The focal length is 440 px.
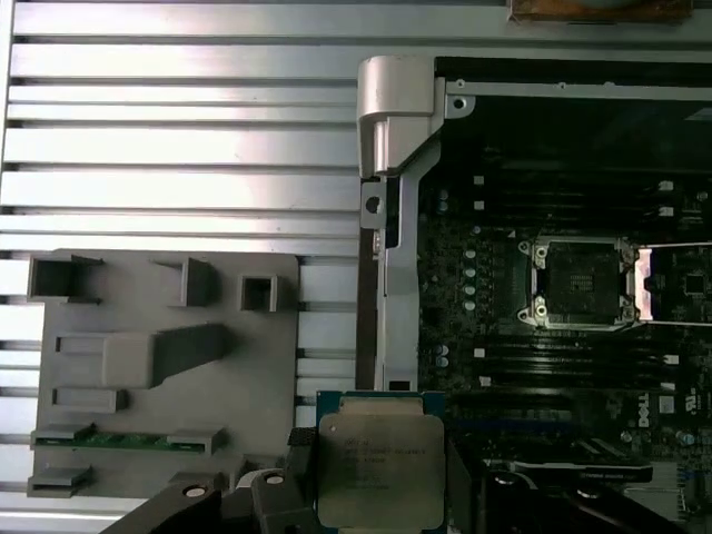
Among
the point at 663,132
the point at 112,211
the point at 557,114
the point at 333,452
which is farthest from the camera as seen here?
the point at 112,211

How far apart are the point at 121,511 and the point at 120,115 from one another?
1.132 ft

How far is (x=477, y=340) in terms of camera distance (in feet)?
1.157

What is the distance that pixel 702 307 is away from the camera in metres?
0.352

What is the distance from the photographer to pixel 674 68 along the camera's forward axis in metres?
0.213

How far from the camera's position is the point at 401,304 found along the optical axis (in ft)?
0.680

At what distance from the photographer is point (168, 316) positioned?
0.374 m

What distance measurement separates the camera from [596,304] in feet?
1.155

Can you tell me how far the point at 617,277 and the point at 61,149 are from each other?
492 mm

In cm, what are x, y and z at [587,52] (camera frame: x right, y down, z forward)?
(21.0, -19.6, 39.1)

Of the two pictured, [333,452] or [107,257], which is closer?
[333,452]

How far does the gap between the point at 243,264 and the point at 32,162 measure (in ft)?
0.717

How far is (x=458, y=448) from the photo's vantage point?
0.447 feet

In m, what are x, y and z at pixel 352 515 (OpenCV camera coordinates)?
(-0.001, 0.082, 0.147)

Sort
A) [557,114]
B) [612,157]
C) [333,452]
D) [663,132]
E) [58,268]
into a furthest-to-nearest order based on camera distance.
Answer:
[58,268]
[612,157]
[663,132]
[557,114]
[333,452]

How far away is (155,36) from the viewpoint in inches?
15.85

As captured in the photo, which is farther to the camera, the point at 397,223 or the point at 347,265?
the point at 347,265

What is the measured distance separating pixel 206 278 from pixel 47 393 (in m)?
0.167

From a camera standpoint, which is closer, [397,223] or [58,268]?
[397,223]

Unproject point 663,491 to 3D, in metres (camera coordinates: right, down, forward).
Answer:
(0.244, 0.173, 0.344)

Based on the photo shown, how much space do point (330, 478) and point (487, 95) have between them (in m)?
0.186

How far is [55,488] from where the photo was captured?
1.133 ft

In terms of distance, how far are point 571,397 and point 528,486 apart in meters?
0.274
